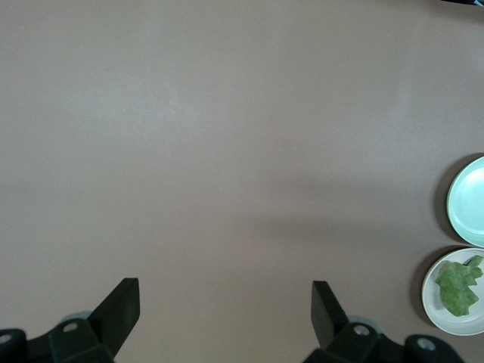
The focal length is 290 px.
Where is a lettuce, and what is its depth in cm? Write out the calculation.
Location: (458, 283)
Opposite edges: (456, 262), (467, 314)
Span in pixels = √((467 - 456)² + (314 - 262)²) = 53 px
Real span ≈ 10.7 cm
Depth = focal length × real span / span in pixels = 290 × 10.7 / 53 = 58.5 cm
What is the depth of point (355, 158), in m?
0.605
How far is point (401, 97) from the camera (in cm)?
59.1
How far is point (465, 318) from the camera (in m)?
0.644
